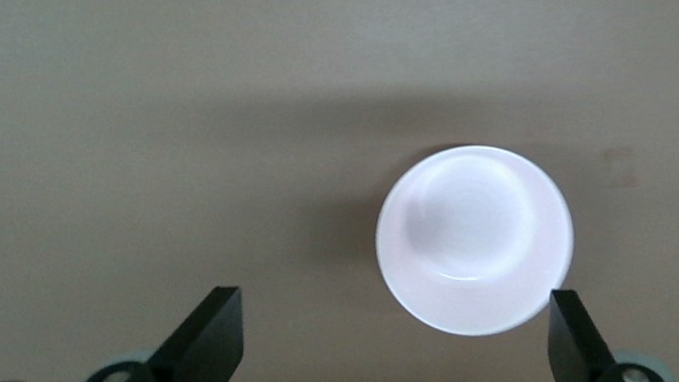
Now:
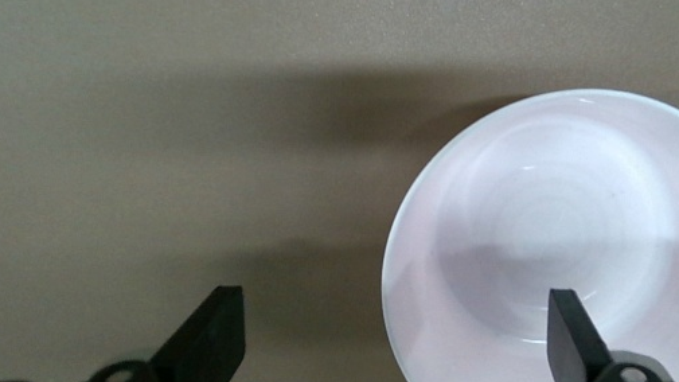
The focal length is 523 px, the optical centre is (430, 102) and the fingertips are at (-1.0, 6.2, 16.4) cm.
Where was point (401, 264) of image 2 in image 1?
[387, 232]
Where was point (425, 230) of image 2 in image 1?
[400, 214]
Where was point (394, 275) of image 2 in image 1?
[384, 237]
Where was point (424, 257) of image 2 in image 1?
[398, 227]
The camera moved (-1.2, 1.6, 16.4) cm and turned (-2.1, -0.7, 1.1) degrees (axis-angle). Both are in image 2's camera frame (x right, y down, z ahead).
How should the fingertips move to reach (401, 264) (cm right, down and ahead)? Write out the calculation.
In image 1: (387, 232)
Lens distortion: small
Corrected for the turn = (387, 232) rotated by (2.1, 0.7, -1.1) degrees = (396, 212)
Shift in y = 212 − 264 = -52 px
Pixels from centre = 212 − 102 = 110 px
Depth = (focal length × move down − pixels from centre × move ahead) / shift = (523 × 1.6 − 110 × 16.4) / (-52) = (836.8 − 1804) / (-52) = -967.2 / (-52) = 18.6 cm
Right of the camera = (x − centre x) × depth / focal length = (401 − 430) × 18.6 / 523 = -1.0 cm
Down from the camera = (y − centre y) × depth / focal length = (264 − 102) × 18.6 / 523 = 5.8 cm
Offset = (right, down, depth) − fingertips = (-1.0, 5.8, 18.6) − (-1.0, 6.2, 16.4) = (0.0, -0.4, 2.2) cm
Between the fingers? no
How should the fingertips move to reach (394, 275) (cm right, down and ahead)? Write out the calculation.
In image 1: (384, 237)
Lens distortion: small
Corrected for the turn = (384, 237) rotated by (2.1, 0.7, -1.1) degrees = (393, 217)
Shift in y = 217 − 275 = -58 px
Pixels from centre = 217 − 102 = 115 px
Depth = (focal length × move down − pixels from centre × move ahead) / shift = (523 × 1.6 − 115 × 16.4) / (-58) = (836.8 − 1886) / (-58) = -1049.2 / (-58) = 18.1 cm
Right of the camera = (x − centre x) × depth / focal length = (394 − 430) × 18.1 / 523 = -1.2 cm
Down from the camera = (y − centre y) × depth / focal length = (275 − 102) × 18.1 / 523 = 6.0 cm
Offset = (right, down, depth) − fingertips = (-1.2, 6.0, 18.1) − (-1.0, 6.2, 16.4) = (-0.2, -0.2, 1.7) cm
Between the fingers? no
